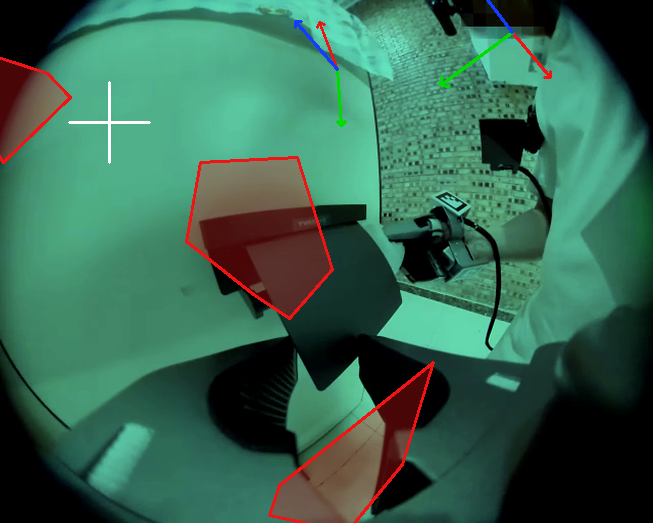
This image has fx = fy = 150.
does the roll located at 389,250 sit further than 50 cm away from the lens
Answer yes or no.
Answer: no
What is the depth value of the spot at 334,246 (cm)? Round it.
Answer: 13
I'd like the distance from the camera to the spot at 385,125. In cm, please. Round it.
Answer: 159
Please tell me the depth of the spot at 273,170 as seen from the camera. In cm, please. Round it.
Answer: 20
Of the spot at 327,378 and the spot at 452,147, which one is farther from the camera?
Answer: spot at 452,147
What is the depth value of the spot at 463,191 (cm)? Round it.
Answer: 122
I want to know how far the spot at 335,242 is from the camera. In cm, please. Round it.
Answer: 13
